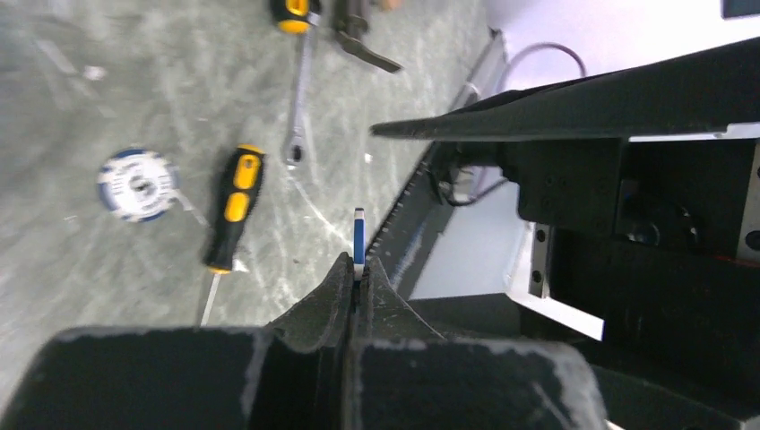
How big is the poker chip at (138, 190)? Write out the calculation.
True size ≈ 4.0 cm
Endpoints: (138, 149), (138, 221)
Size in the image = 221 − 149 = 72 px
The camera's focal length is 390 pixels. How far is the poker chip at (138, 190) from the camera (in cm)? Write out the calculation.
Distance from the camera = focal length × true size ÷ size in the image = 390 × 4.0 ÷ 72 = 21.7 cm
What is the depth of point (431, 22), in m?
0.48
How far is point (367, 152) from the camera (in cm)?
39.6
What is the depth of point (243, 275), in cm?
28.1
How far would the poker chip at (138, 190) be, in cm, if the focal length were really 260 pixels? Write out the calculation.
Distance from the camera = focal length × true size ÷ size in the image = 260 × 4.0 ÷ 72 = 14.4 cm
